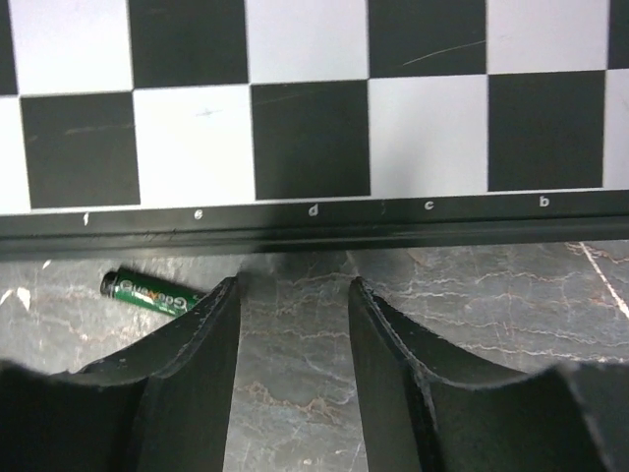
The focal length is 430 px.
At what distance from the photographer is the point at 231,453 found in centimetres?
15.8

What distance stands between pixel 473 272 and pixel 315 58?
91 millimetres

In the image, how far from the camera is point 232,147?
0.419 ft

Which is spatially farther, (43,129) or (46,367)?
(46,367)

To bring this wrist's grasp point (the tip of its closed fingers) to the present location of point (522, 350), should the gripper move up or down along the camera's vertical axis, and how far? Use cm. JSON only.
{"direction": "down", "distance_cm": 2.5}

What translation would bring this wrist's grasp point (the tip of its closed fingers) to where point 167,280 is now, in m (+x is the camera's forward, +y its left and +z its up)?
(0.002, 0.046, 0.001)

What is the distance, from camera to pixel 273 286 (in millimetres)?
153

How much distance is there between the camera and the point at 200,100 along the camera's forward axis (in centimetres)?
12.6

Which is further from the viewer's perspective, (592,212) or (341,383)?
(341,383)

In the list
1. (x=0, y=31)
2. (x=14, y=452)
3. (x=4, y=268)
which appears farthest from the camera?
(x=4, y=268)

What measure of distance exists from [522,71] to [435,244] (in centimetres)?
5.7

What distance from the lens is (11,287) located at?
151 millimetres

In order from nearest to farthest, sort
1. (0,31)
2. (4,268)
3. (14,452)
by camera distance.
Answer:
(14,452) → (0,31) → (4,268)

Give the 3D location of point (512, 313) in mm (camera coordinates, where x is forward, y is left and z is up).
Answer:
(156, -72, -28)

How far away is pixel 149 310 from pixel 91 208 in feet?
0.137

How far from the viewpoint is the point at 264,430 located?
0.518ft

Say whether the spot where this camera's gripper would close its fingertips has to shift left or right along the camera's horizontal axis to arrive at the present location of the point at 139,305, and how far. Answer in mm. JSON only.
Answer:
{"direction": "left", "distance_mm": 54}

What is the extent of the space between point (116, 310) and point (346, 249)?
0.088 metres

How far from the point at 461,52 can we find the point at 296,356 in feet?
0.374

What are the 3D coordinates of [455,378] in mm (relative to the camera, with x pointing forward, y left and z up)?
(66, -22, -22)

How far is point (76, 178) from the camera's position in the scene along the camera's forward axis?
0.419ft

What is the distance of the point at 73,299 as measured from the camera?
0.152 meters

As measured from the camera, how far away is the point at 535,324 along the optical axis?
15.7 centimetres

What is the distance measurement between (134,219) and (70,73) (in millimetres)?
48

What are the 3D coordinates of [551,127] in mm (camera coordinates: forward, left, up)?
(129, -71, 32)

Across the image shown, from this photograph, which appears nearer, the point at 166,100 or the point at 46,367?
the point at 166,100

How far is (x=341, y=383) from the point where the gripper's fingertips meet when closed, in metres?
0.042
